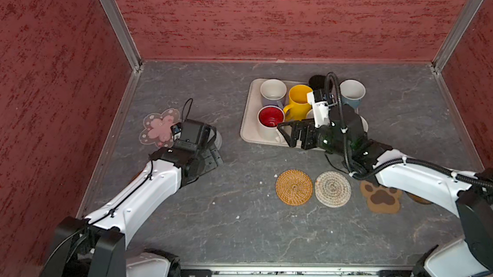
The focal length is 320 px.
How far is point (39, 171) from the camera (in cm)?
76.7
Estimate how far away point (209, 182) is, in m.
0.934
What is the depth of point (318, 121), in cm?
76.7
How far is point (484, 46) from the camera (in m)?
1.018
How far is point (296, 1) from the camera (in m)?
1.050
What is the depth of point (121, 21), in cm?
112.4
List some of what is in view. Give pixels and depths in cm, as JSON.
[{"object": "brown woven rattan coaster", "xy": [294, 187], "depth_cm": 91.8}]
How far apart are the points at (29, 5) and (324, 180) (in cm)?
86.9
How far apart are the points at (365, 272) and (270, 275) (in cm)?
23.7
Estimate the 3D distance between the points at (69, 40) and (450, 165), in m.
1.173
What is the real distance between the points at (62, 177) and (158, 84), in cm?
43.7
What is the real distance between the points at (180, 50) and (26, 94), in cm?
57.6
